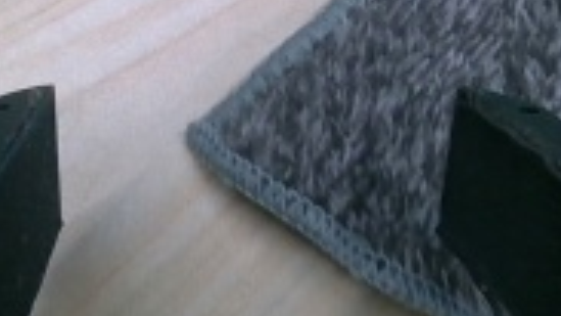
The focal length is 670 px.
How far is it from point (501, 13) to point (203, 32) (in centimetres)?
5.8

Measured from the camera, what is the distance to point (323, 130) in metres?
0.126

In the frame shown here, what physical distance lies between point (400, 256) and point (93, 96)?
6.2 cm

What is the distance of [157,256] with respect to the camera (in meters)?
0.115

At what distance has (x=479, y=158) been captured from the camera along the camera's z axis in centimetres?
9.1

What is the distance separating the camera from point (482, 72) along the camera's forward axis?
4.71 inches

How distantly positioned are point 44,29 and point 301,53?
0.052 metres

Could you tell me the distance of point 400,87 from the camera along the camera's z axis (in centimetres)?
12.0

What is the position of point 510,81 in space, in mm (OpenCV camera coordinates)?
(39, -13, 119)

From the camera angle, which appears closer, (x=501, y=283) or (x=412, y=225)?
(x=501, y=283)

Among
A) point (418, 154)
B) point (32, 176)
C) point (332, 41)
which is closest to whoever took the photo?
point (32, 176)

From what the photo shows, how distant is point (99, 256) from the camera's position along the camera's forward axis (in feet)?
0.371

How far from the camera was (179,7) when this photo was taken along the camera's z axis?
5.27 inches

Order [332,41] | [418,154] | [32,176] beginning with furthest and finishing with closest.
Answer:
[332,41]
[418,154]
[32,176]

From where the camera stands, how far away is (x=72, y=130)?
0.395 feet

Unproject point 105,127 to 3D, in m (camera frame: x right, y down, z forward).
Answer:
(-0.033, -0.006, 0.122)

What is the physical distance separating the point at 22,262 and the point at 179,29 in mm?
66

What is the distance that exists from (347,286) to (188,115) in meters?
0.042

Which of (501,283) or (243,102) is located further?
(243,102)

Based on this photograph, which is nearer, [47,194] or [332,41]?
[47,194]

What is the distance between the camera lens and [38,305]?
4.26 inches

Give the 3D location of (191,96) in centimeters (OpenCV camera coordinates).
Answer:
(-1.7, -1.2, 12.7)
